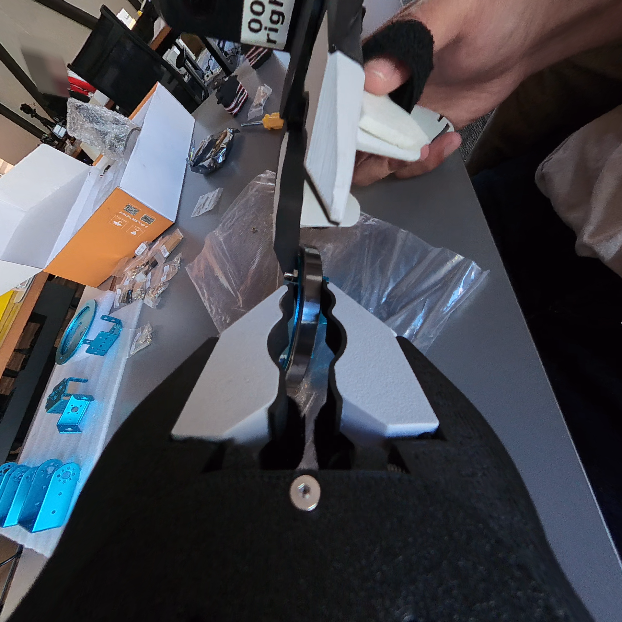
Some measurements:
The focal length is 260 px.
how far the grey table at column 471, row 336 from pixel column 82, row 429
Around 478 mm, point to point.

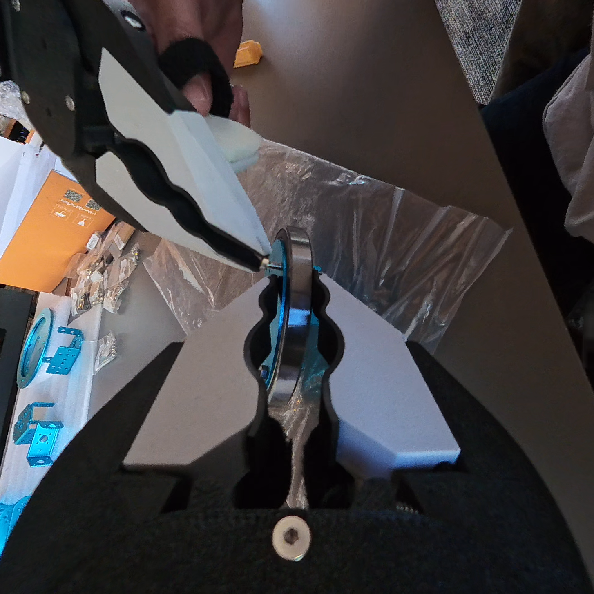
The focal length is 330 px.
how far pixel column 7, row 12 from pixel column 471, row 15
Around 1454 mm, point to point.

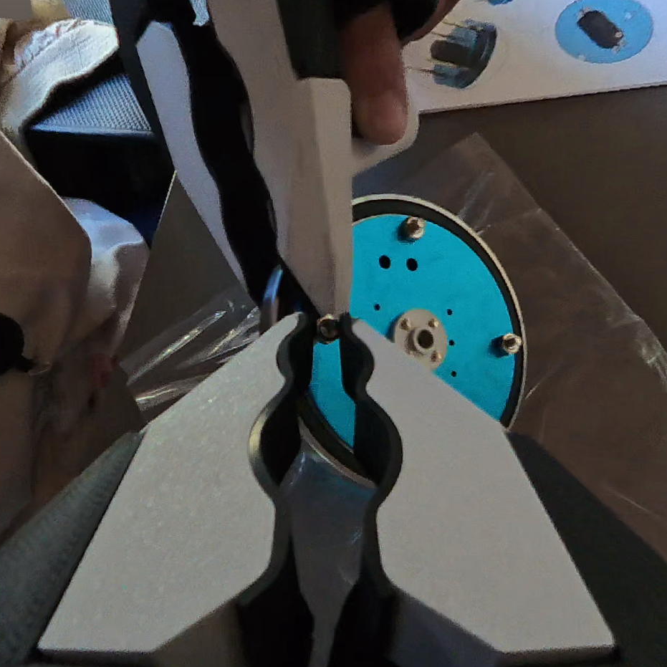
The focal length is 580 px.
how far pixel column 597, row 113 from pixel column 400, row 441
Around 215 mm, point to point.

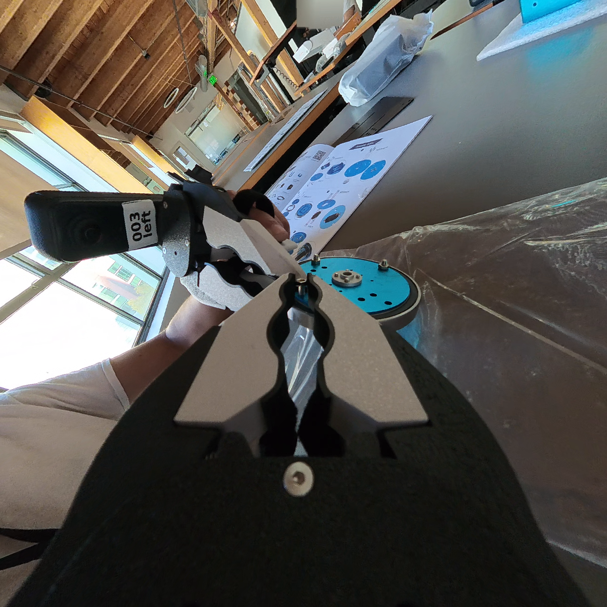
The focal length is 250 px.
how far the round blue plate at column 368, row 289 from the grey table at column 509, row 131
Around 191 mm, point to point.

